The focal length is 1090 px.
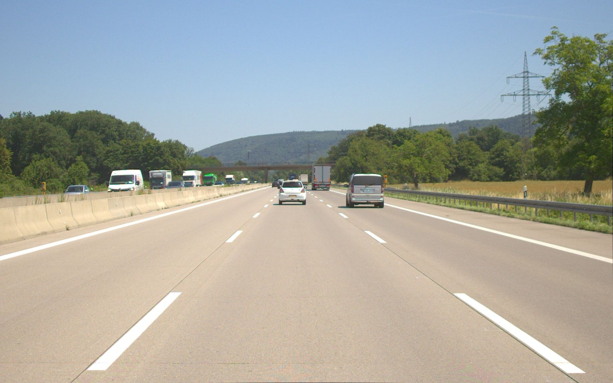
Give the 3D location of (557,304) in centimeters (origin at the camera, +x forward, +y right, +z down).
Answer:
(1339, 309, 143)

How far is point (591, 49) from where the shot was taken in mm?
70917

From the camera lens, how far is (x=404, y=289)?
601 inches

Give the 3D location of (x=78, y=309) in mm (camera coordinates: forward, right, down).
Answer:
(12623, -2612, 1394)

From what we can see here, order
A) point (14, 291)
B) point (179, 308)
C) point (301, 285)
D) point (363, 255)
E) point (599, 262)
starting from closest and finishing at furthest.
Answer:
point (179, 308), point (14, 291), point (301, 285), point (599, 262), point (363, 255)

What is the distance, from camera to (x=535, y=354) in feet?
31.4

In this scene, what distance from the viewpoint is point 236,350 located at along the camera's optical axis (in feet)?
32.0

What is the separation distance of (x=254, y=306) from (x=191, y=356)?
360cm

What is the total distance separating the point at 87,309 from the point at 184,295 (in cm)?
190

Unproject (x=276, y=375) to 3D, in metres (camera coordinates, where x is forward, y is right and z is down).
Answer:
(8.53, -0.21, 1.45)

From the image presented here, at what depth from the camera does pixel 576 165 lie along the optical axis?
74.5m

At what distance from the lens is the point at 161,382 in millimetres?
8132

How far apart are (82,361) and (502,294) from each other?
7.09 m

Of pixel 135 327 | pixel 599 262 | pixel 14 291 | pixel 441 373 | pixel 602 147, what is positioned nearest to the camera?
pixel 441 373

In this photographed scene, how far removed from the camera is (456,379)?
8392mm

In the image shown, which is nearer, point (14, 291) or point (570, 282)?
point (14, 291)

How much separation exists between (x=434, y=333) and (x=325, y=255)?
1111cm

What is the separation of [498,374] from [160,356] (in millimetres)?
2847

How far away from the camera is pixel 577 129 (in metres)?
79.6

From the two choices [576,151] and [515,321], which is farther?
[576,151]

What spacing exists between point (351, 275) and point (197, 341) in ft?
23.7

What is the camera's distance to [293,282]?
52.6ft

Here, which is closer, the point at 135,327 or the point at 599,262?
the point at 135,327
